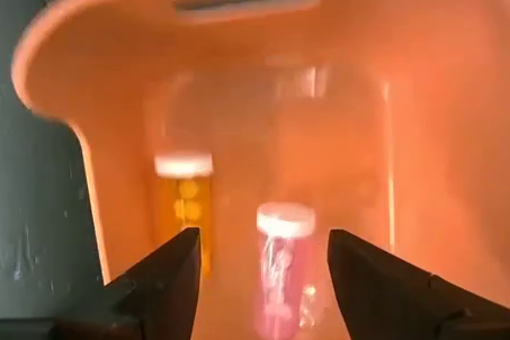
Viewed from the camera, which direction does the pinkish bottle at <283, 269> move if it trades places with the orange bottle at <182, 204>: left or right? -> left
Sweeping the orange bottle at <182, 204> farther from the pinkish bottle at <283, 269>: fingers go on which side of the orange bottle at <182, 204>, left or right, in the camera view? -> right
